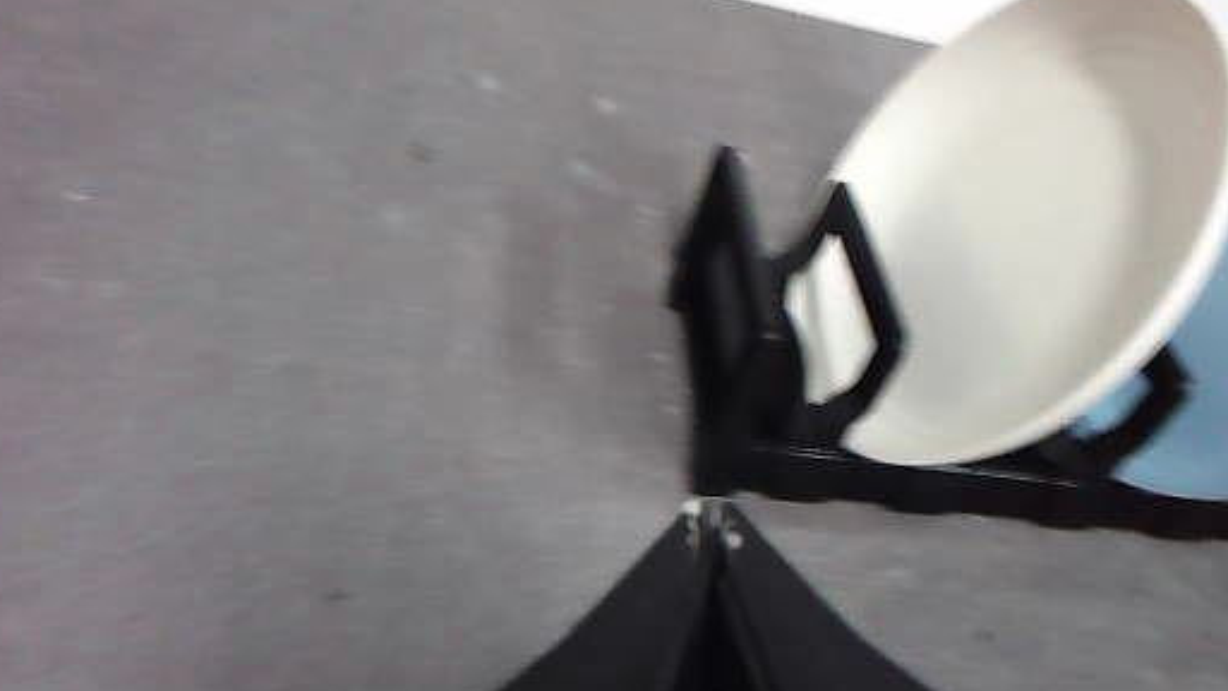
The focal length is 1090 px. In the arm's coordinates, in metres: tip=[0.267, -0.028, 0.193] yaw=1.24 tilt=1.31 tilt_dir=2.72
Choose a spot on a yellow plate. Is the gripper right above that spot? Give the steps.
Yellow plate: pixel (1044, 212)
Going straight down, the gripper lands: below the image
Gap right in the image ≈ 0.155 m
Gap up in the image ≈ 0.267 m
Image right, in the arm's axes = (cos(yaw), sin(yaw)) = (cos(1.24), sin(1.24)) = (0.325, 0.946)
Image up, in the arm's axes = (-sin(yaw), cos(yaw)) = (-0.946, 0.325)
Move = gap right × image right + gap up × image up = 0.155 × (0.325, 0.946) + 0.267 × (-0.946, 0.325) = (-0.202, 0.233) m
Goal = tip + move = (0.267, -0.028) + (-0.202, 0.233) = (0.065, 0.205) m
Length of the move = √((-0.202)² + 0.233²) = 0.308 m
Lined up (within 0.02 m)? 0.308 ≥ 0.02, so no
